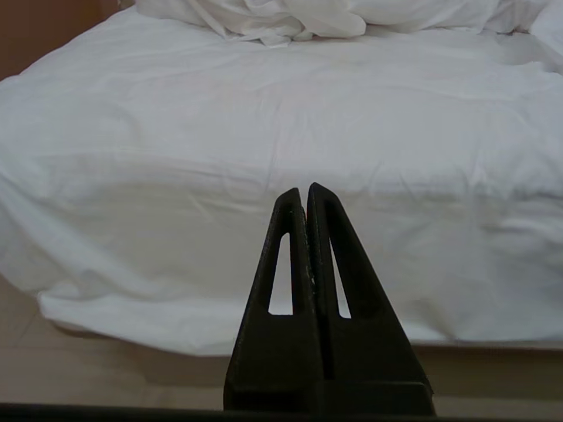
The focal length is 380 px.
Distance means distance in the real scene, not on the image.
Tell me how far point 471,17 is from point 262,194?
656mm

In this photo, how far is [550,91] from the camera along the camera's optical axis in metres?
0.51

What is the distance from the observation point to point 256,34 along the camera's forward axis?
25.54 inches

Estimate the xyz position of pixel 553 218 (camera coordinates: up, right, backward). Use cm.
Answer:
(-0.8, 29.6, -42.2)

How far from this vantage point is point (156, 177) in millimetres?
411

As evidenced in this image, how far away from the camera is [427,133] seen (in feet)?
1.39

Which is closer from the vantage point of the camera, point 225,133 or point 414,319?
point 225,133

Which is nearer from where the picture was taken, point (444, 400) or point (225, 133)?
point (225, 133)

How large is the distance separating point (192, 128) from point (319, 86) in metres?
0.18

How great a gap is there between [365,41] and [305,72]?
199 mm

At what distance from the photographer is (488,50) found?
0.67 metres

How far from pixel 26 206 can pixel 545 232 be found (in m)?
0.59

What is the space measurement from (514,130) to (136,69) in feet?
1.55

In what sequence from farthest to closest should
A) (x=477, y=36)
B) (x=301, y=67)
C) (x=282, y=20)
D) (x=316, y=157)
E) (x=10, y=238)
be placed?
(x=477, y=36) > (x=282, y=20) > (x=301, y=67) > (x=10, y=238) > (x=316, y=157)

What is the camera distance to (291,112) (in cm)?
44.0

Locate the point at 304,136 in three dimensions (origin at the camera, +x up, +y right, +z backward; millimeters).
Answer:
(81, 24, -417)

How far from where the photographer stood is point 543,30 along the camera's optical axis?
1.845 feet

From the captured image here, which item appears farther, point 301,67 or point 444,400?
point 444,400

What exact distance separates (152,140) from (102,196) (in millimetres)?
88

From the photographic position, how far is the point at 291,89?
481mm

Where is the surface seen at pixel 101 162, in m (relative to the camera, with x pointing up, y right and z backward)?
(0.054, -0.198, -0.413)

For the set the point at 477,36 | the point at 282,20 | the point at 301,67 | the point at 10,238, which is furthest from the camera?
the point at 477,36

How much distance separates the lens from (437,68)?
57.3 centimetres
